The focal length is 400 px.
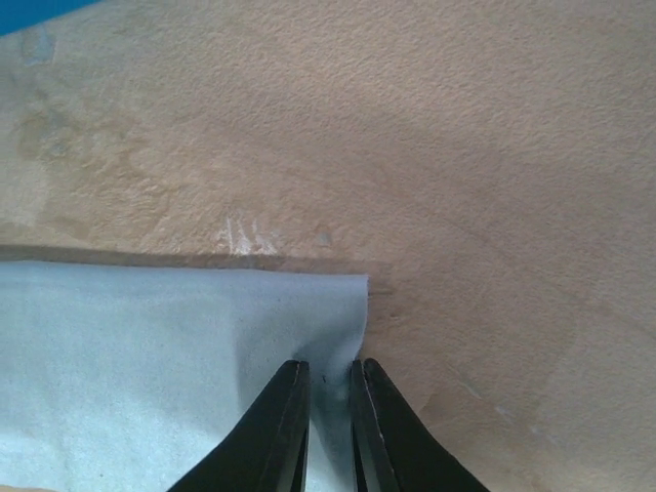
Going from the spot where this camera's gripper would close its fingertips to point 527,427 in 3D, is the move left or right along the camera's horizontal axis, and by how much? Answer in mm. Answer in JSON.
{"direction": "right", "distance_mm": 46}

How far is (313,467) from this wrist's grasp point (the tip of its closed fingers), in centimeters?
2.4

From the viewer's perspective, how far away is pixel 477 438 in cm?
9.4

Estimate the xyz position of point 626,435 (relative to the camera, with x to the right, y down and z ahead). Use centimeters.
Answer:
(6.8, 4.3, 9.0)

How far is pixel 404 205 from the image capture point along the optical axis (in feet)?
0.291

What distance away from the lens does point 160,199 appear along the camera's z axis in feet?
0.313

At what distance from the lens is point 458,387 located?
0.093 metres

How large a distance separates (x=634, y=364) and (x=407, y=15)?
0.295 ft

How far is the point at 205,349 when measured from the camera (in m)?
0.098

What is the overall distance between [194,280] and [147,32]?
5.8 centimetres

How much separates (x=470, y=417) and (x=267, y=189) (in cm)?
7.2

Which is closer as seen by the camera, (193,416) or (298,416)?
(298,416)

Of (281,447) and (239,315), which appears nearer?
(281,447)

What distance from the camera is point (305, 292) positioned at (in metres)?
0.093

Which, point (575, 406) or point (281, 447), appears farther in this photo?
point (575, 406)

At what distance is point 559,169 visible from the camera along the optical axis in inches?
3.29

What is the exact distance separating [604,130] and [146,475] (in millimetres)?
138

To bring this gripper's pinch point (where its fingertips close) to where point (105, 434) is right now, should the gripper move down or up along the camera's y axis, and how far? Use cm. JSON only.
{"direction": "down", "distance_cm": 1.8}

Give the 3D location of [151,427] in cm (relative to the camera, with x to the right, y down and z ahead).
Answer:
(-4.6, 4.8, 10.4)

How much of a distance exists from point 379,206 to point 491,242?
0.084ft

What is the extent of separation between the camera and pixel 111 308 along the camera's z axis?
0.100 meters

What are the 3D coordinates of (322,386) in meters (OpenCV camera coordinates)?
(-0.001, 0.034, 0.096)

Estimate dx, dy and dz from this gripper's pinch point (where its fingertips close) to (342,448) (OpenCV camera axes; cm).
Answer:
(0.3, 1.6, 0.1)

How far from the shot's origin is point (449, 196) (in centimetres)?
8.7

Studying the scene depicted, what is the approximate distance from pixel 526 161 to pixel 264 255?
0.061 m
